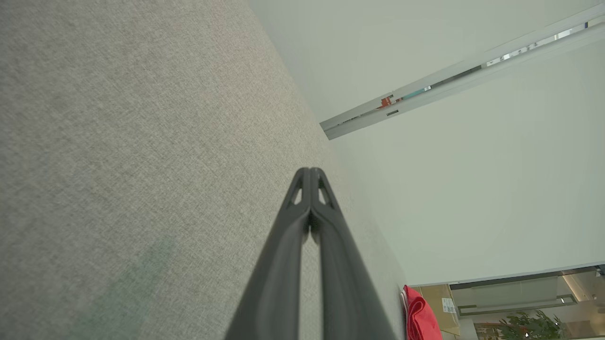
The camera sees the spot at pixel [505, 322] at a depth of 3299 millimetres.
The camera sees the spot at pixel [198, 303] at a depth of 146 millimetres.
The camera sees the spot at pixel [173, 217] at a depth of 148 millimetres.
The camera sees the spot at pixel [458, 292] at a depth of 3904 millimetres.
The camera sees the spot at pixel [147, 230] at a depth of 134 millimetres.
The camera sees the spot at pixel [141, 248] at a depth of 128 millimetres.
